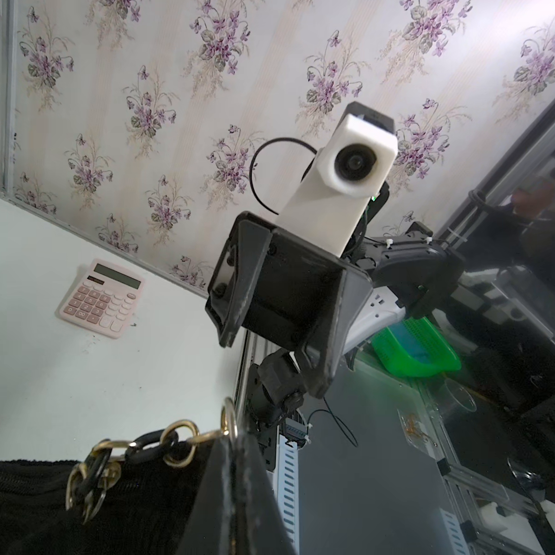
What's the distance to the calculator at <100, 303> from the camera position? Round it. ~61 cm
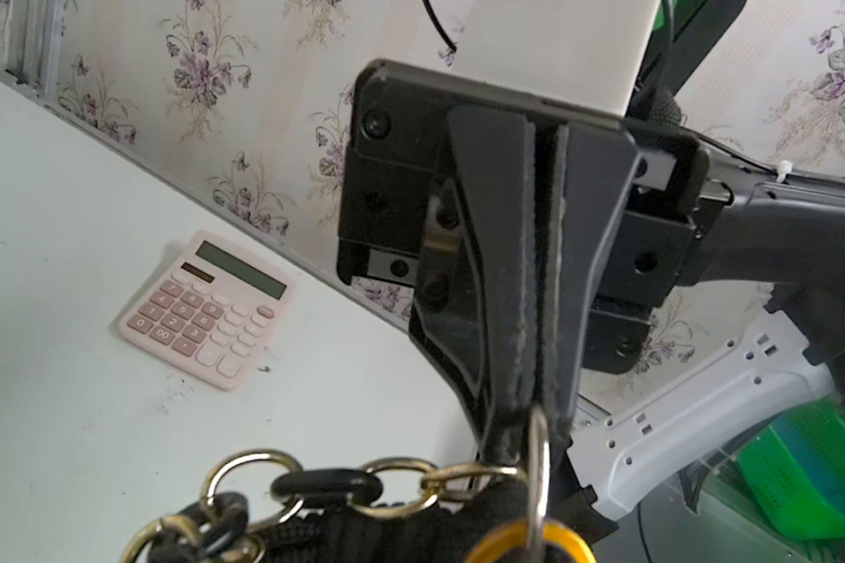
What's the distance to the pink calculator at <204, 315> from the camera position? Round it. ~58 cm
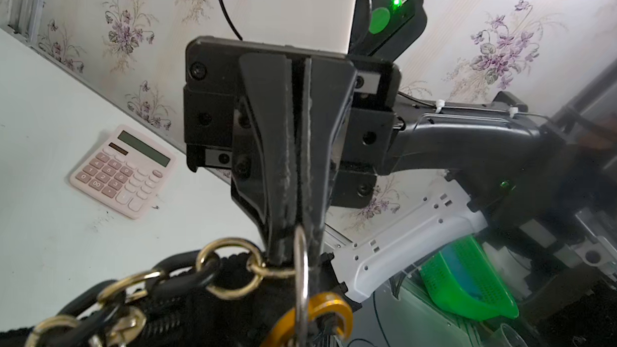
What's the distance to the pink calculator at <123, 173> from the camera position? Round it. ~56 cm
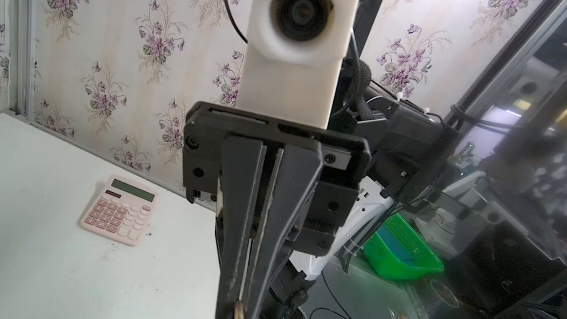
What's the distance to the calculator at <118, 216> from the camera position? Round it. ~60 cm
